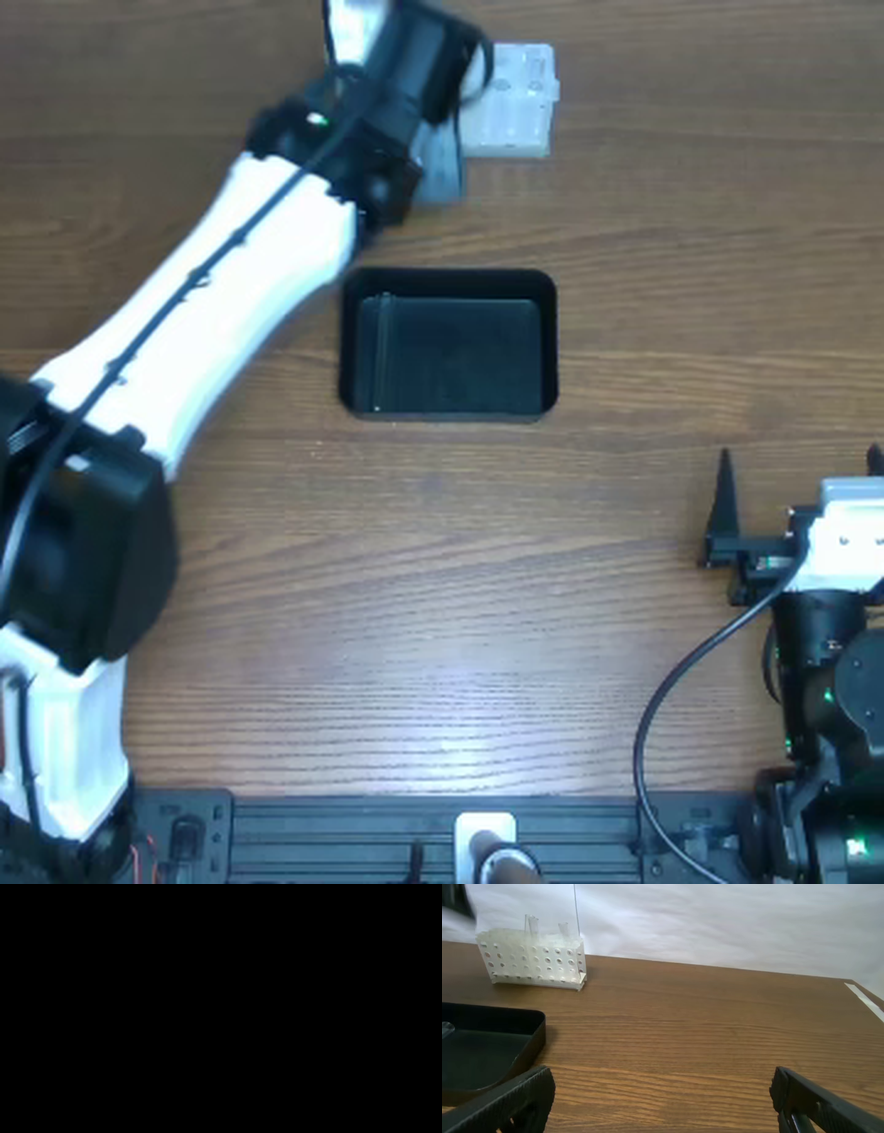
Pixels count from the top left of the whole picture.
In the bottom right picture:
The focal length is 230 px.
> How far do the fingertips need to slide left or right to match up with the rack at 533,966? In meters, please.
0.256 m to the left
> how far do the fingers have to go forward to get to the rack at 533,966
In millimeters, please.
Approx. 345 mm
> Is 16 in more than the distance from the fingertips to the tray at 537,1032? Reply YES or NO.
YES
